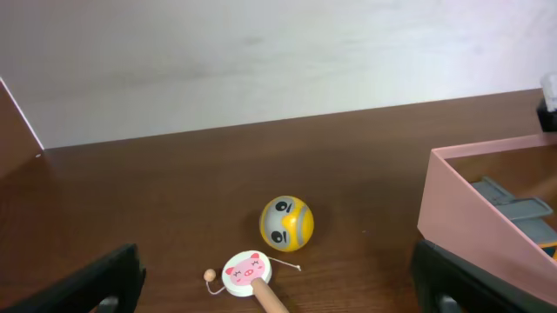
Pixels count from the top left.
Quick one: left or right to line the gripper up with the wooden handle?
Left.
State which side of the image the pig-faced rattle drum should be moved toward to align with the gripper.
Right.
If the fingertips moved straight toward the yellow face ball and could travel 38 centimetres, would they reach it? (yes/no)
Yes.
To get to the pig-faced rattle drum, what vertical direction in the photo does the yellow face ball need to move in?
Down.
